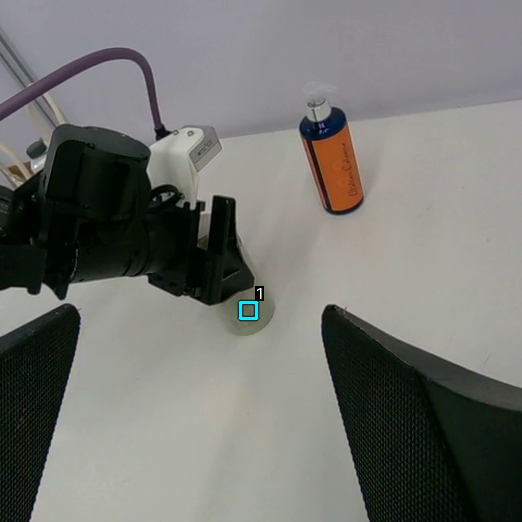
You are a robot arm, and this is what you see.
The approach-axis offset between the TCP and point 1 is 18.5 cm.
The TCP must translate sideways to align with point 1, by 5.2 cm right.
